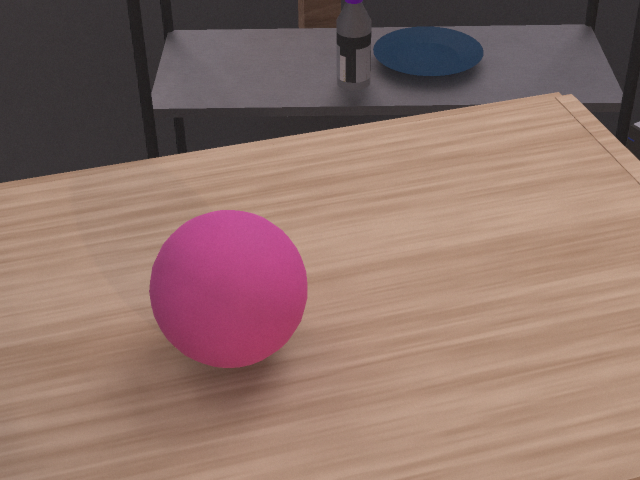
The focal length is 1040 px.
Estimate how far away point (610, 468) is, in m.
0.240
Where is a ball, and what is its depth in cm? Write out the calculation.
Position in the image: (228, 288)
Edges: (149, 289), (306, 289)
Span in pixels = 306 - 149 = 157 px
Real span ≈ 3.8 cm
Depth = focal length · real span / span in pixels = 1040 · 3.8 / 157 = 25.2 cm
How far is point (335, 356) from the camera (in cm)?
27.2
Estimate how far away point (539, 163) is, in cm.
34.5
